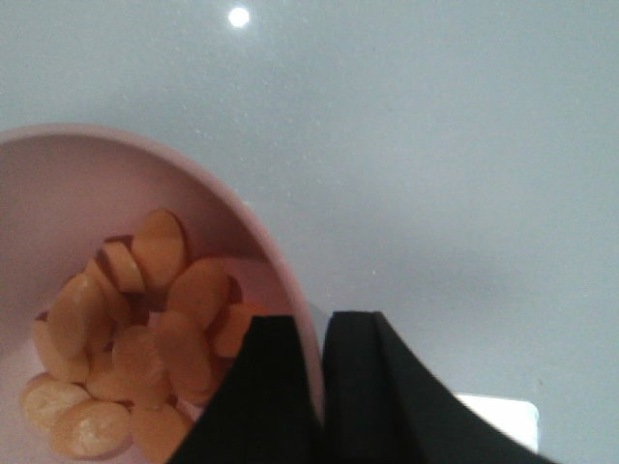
Estimate depth: point 233,304. Measure in centimetres.
15.7 cm
Is point 260,364 farther from the camera than point 85,393?
No
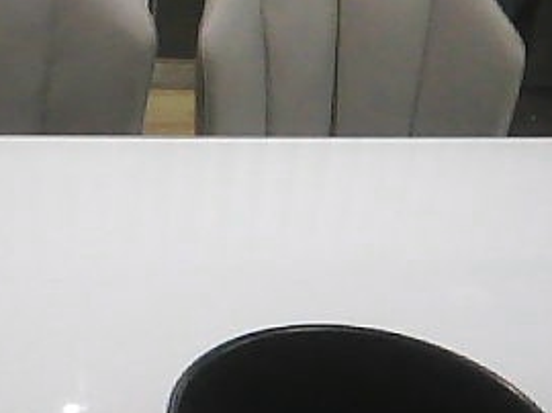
Estimate depth: point 456,78. Measure in centimetres.
144.6 cm
Is point 481,84 farther from the camera than point 17,258?
Yes
